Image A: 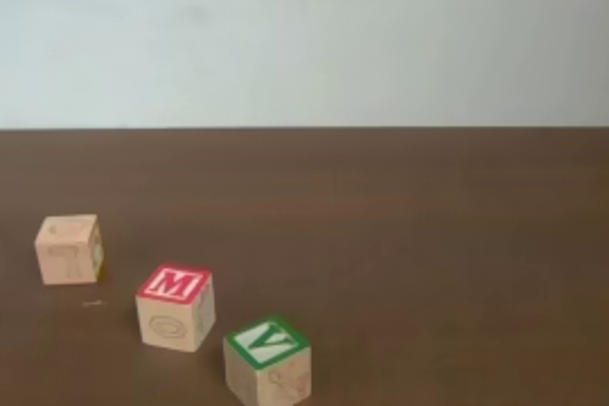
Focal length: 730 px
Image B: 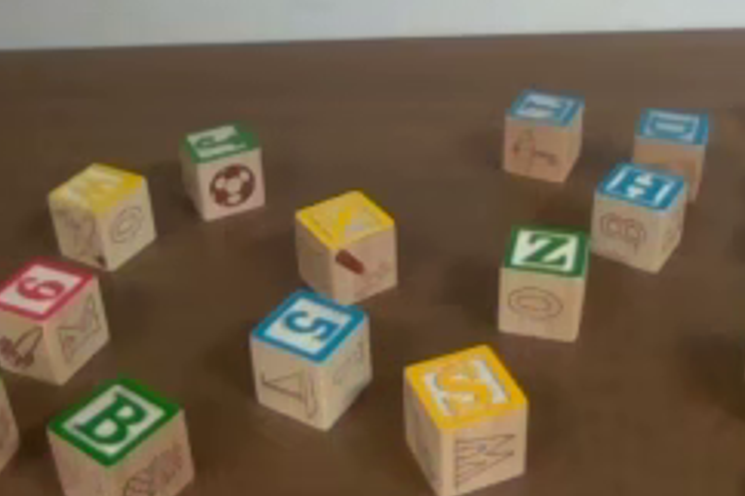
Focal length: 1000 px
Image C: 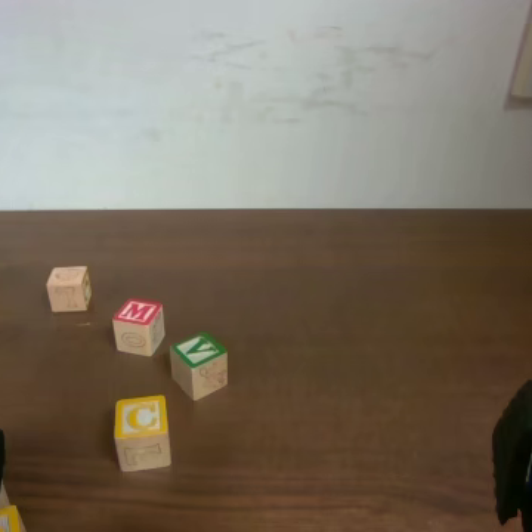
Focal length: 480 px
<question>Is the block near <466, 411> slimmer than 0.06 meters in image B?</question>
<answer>Yes.</answer>
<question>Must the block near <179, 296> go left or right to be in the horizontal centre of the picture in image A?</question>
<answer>Right.</answer>
